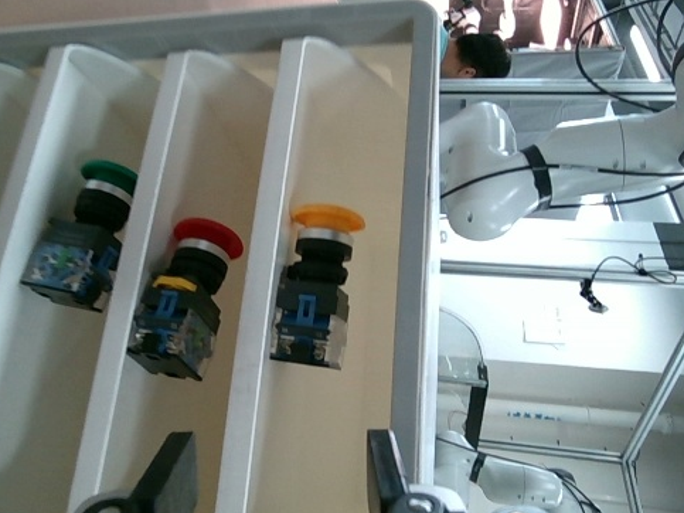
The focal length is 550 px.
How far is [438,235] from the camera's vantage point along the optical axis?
0.246 meters

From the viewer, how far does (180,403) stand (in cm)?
28.9

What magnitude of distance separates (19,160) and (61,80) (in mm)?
51

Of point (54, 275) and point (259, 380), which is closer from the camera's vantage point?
point (259, 380)

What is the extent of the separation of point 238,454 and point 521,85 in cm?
139.7

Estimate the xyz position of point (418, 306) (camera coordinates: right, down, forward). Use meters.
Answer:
(0.029, 0.019, 0.213)

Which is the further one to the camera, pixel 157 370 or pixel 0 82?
pixel 0 82

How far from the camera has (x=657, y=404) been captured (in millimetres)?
2184

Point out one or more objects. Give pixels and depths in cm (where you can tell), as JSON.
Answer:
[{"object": "drawer", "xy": [354, 119]}, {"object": "red button", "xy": [190, 295], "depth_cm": 26.3}]

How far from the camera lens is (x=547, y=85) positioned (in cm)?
140.1

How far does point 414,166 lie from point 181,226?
12.7 cm

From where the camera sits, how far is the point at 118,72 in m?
0.307

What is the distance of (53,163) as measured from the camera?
0.940 ft

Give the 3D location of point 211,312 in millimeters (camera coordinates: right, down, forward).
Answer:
(-66, 28, 277)

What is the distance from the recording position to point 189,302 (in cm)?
26.1

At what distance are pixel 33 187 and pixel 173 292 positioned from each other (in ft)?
0.310

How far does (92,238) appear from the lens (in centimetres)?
27.9

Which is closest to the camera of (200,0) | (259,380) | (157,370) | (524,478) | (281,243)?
(259,380)
